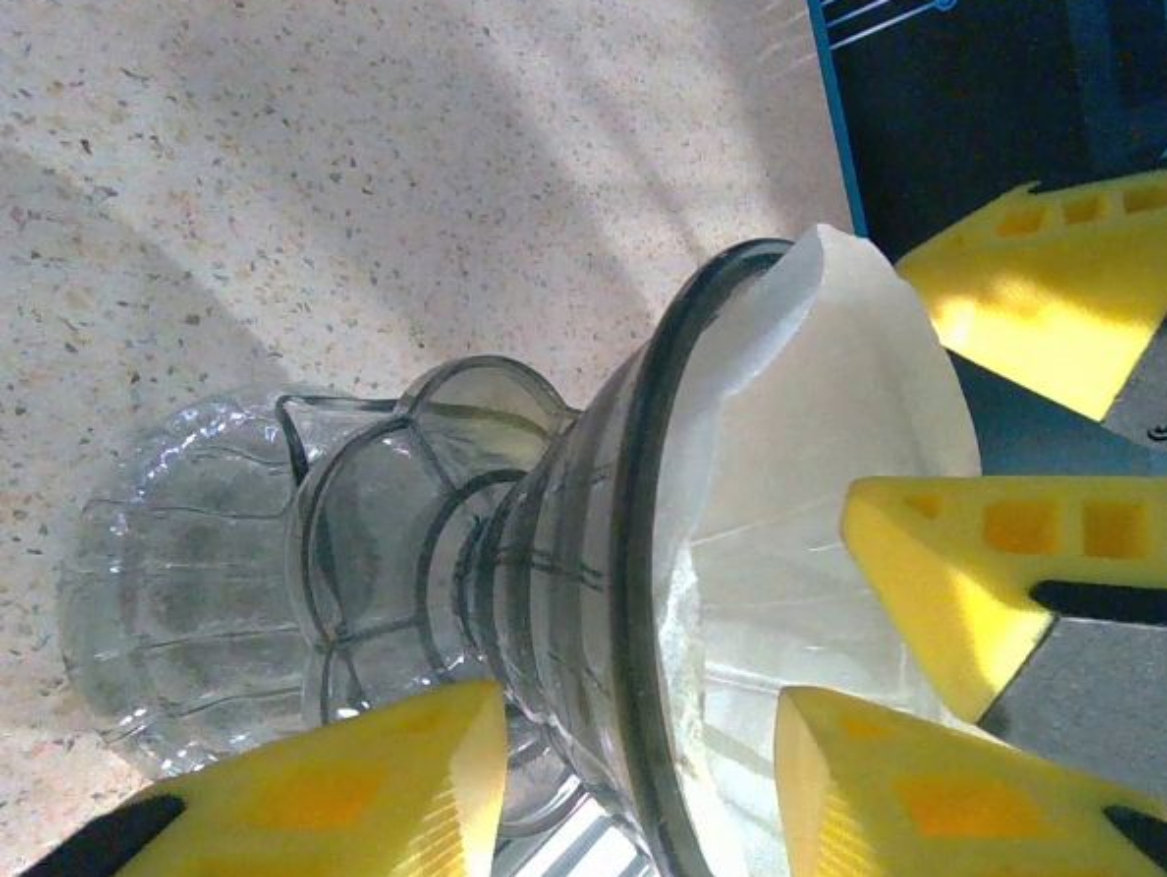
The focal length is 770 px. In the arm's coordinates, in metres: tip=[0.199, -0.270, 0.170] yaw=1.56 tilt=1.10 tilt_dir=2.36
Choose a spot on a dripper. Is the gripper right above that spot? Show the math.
Dripper: at (570, 563)
Where the gripper would land: (526, 712)
Offset right in the picture: about -0.010 m (as if seen from straight overhead; perspective puts the point's pixel right of the landing spot)
Offset up in the picture: about 0.019 m
Picture right, in the arm's axes = (cos(yaw), sin(yaw)) = (cos(1.56), sin(1.56)) = (0.011, 1.000)
Picture up, in the arm's axes = (-sin(yaw), cos(yaw)) = (-1.000, 0.011)
Move = offset right * picture right + offset up * picture up = -0.010 * (0.011, 1.000) + 0.019 * (-1.000, 0.011) = (-0.019, -0.010) m
Goal = tip + move = (0.199, -0.270) + (-0.019, -0.010) = (0.180, -0.280) m
Distance to move = sqrt((-0.019)^2 + (-0.010)^2) = 0.021 m
Lined up (within 0.02 m)? 0.021 >= 0.02, so no
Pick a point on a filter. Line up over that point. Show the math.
Filter: at (845, 465)
Where the gripper would land: (526, 712)
Offset right in the picture: about 0.059 m
Offset up in the picture: about 0.041 m
Picture right, in the arm's axes = (cos(yaw), sin(yaw)) = (cos(1.56), sin(1.56)) = (0.011, 1.000)
Picture up, in the arm's axes = (-sin(yaw), cos(yaw)) = (-1.000, 0.011)
Move = offset right * picture right + offset up * picture up = 0.059 * (0.011, 1.000) + 0.041 * (-1.000, 0.011) = (-0.040, 0.059) m
Goal = tip + move = (0.199, -0.270) + (-0.040, 0.059) = (0.159, -0.211) m
Distance to move = sqrt((-0.040)^2 + 0.059^2) = 0.071 m
Lined up before moving (within 0.02 m)? 0.071 >= 0.02, so no
